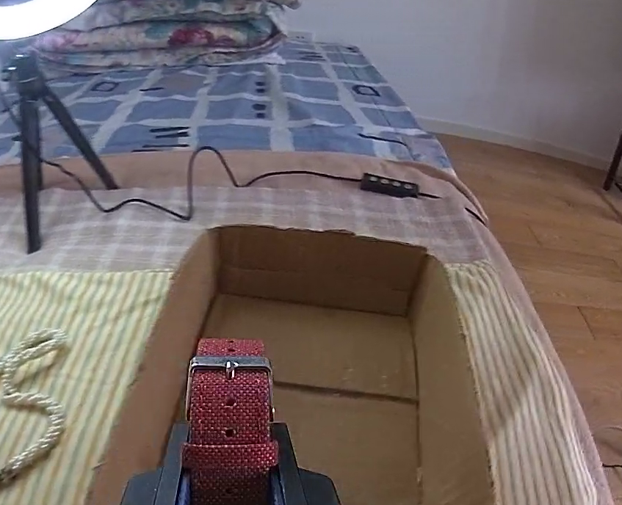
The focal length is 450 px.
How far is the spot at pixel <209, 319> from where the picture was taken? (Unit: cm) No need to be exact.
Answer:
32 cm
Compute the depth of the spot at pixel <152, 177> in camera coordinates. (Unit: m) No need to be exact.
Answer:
0.51 m
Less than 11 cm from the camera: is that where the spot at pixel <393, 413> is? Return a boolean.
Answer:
false
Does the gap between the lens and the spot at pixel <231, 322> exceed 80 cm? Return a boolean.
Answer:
false
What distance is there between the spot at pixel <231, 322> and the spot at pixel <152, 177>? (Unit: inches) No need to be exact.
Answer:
11 in
